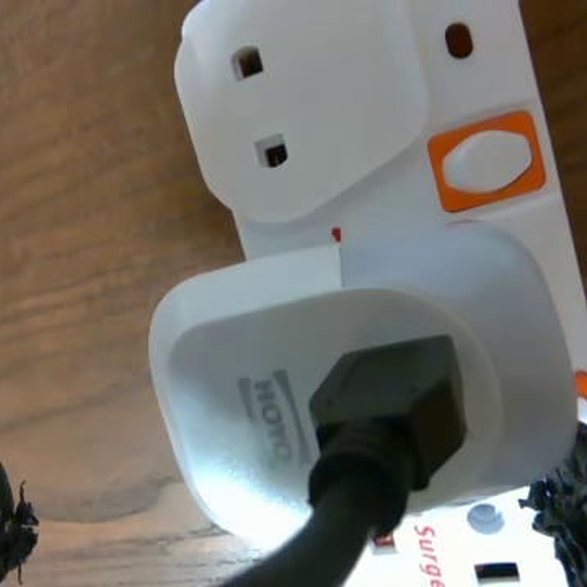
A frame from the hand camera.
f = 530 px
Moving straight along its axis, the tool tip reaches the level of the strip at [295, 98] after 0.039 m.
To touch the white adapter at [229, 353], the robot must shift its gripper 0.004 m left, 0.027 m up and 0.002 m forward.
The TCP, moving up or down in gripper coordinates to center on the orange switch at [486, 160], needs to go 0.052 m up.
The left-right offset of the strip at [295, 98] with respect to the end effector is 0.007 m right.
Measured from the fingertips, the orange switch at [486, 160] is 0.075 m away.
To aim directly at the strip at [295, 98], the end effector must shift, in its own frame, up.
